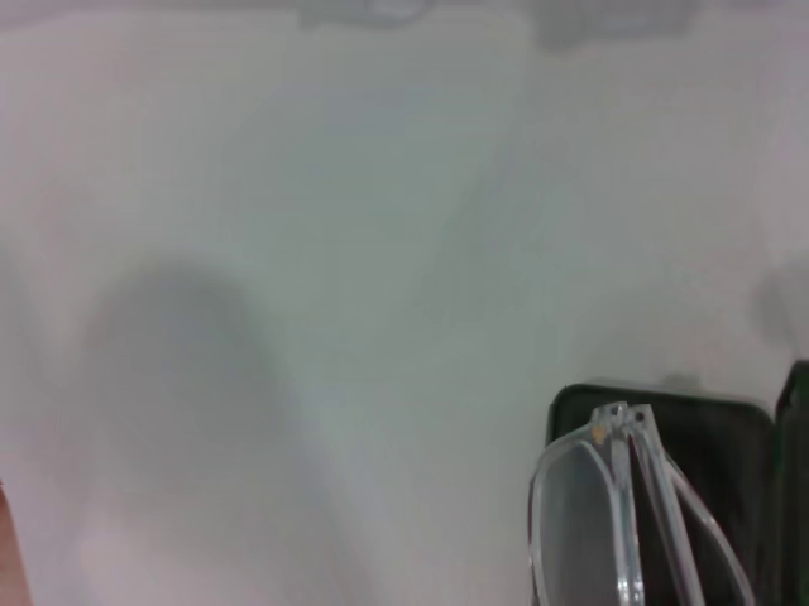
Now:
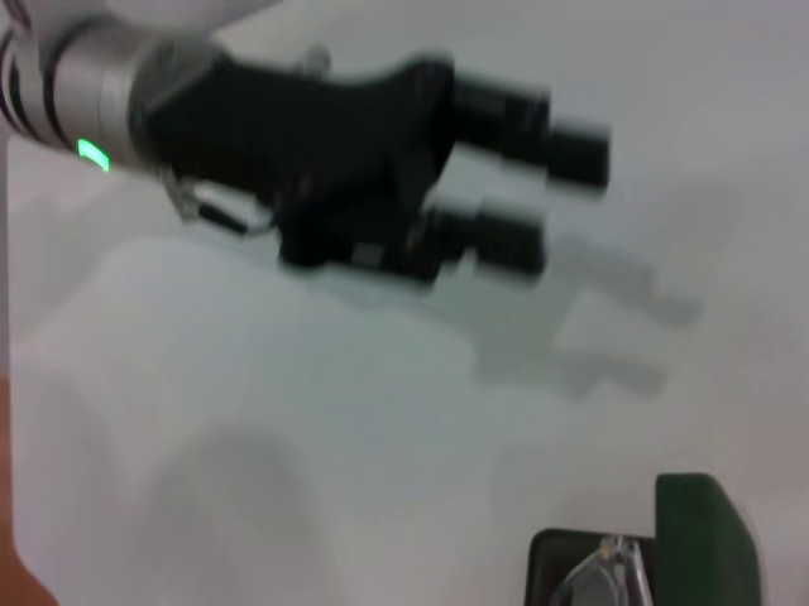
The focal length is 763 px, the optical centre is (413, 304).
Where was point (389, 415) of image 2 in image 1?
[367, 256]
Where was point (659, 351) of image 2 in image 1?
[701, 160]
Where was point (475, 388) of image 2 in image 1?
[471, 217]
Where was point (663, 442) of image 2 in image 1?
[703, 280]
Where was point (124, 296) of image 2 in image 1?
[22, 105]
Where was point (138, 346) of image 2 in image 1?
[48, 173]
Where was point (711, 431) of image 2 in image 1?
[764, 263]
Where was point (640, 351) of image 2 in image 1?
[677, 161]
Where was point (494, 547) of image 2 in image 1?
[501, 413]
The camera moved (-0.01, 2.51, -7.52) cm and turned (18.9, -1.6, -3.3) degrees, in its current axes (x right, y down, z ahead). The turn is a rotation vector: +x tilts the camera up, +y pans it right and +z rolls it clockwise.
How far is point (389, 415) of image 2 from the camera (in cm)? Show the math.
Same point in image 1: (367, 256)
Lens distortion: small
Corrected for the turn = (367, 256) rotated by (-18.9, 1.6, 3.3) degrees = (383, 510)
Parallax in y = 510 - 415 = 95 px
Pixels from centre = 510 - 304 = 206 px
Depth = (focal length * move down - pixels from centre * move ahead) / parallax = (763 * 2.51 - 206 * (-7.52)) / 95 = (1915.13 - (-1549.12)) / 95 = 3464.25 / 95 = 36.5 cm
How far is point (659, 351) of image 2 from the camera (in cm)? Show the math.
Same point in image 1: (701, 160)
Lens distortion: small
Corrected for the turn = (701, 160) rotated by (-18.9, 1.6, 3.3) degrees = (725, 431)
Parallax in y = 431 - 351 = 80 px
Pixels from centre = 431 - 304 = 127 px
Depth = (focal length * move down - pixels from centre * move ahead) / parallax = (763 * 2.51 - 127 * (-7.52)) / 80 = (1915.13 - (-955.04)) / 80 = 2870.17 / 80 = 35.9 cm
